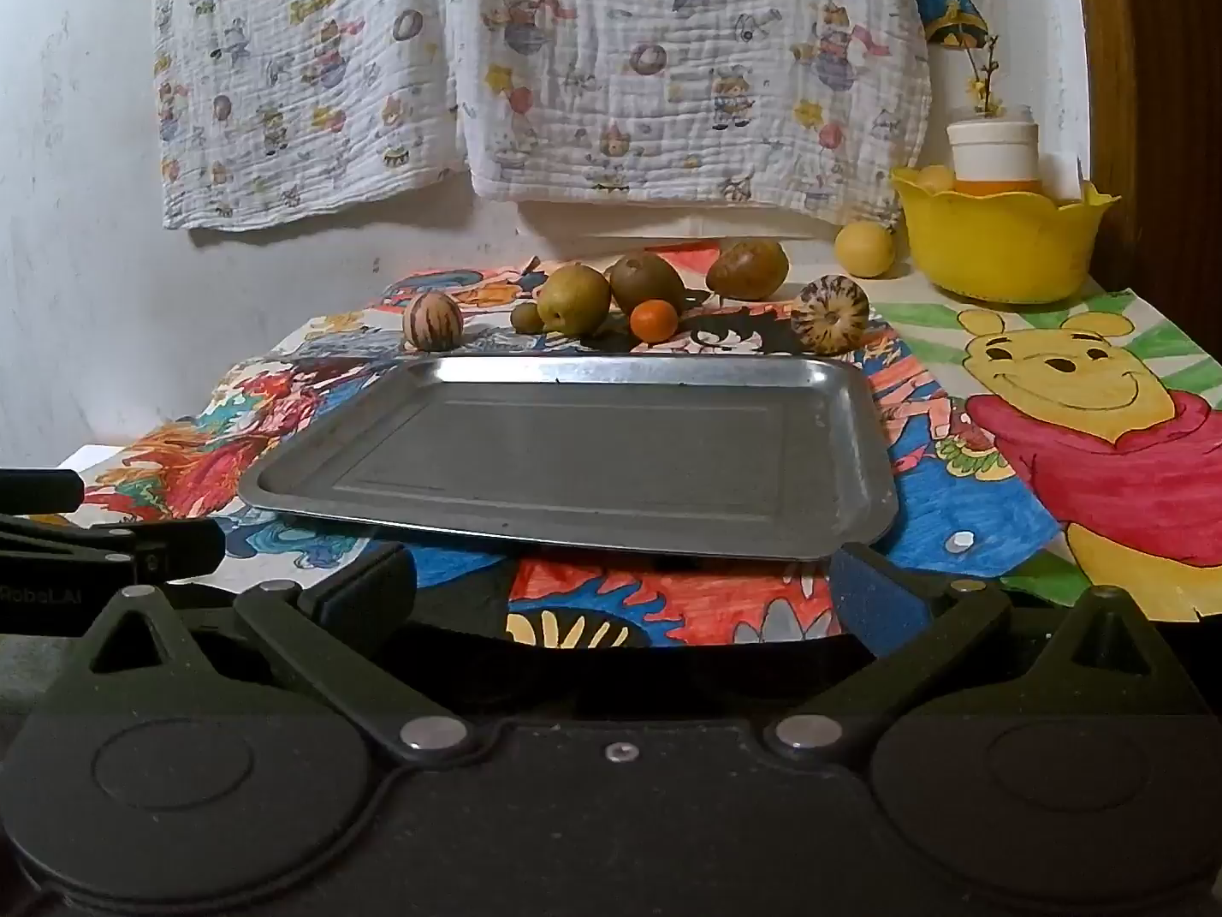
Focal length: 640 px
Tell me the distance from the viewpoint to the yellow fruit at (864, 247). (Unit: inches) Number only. 22.2
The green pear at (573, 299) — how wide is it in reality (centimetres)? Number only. 5.5
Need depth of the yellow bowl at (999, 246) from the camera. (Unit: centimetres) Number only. 42.2
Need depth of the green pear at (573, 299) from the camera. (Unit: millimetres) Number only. 470
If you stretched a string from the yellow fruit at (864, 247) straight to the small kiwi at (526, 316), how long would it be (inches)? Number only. 12.6
